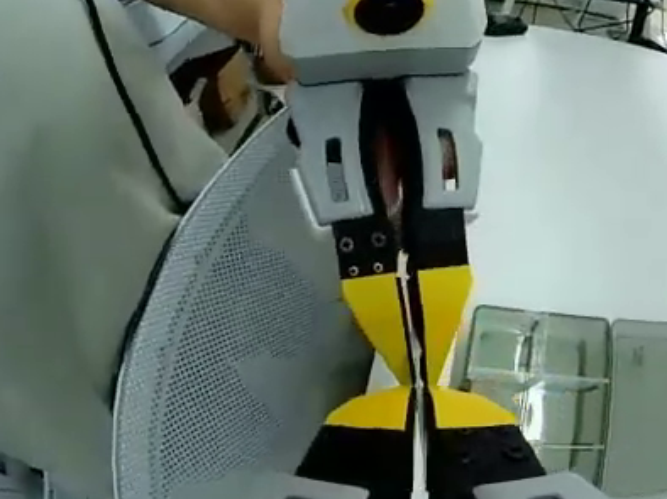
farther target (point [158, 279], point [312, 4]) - point [158, 279]
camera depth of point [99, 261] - 19.2 cm
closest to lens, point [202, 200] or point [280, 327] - point [202, 200]
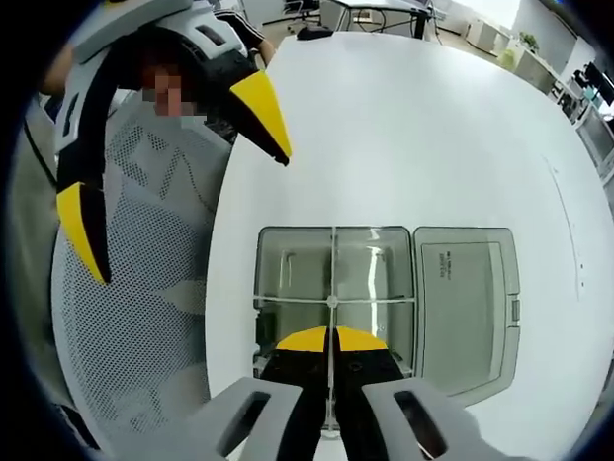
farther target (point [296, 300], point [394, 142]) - point [394, 142]
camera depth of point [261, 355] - 13.3 cm
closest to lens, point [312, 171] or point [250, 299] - point [250, 299]
